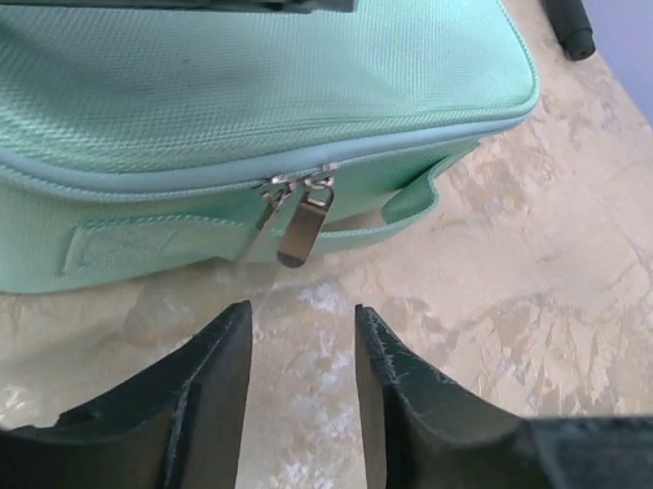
approach-axis distance from fingertips to the small silver metal zip puller near x=310, y=216	0.028 meters
fingertips to the green fabric carry strap along approach axis	0.025 meters
the green fabric carry strap side relative to gripper (left/right)	left
side offset from the fingertips to the small silver metal zip puller near x=310, y=216	0.003 meters right
